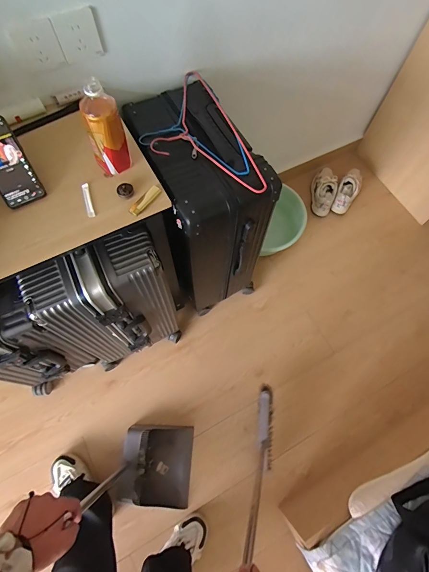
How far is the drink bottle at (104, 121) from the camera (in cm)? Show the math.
Edge pixels: (89, 80), (120, 173)
Real size across the view ≈ 19.0 cm
Apparent size = √((120 - 89)² + (173 - 80)²) = 98 px
Focal length ≈ 310 px
Depth = focal length · real size / apparent size = 310 · 19.0 / 98 = 60.1 cm
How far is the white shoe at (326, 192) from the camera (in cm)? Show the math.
Edge pixels: (329, 168), (316, 216)
Real size across the view ≈ 23.4 cm
Apparent size = √((329 - 316)² + (216 - 168)²) = 50 px
Depth = focal length · real size / apparent size = 310 · 23.4 / 50 = 145.1 cm
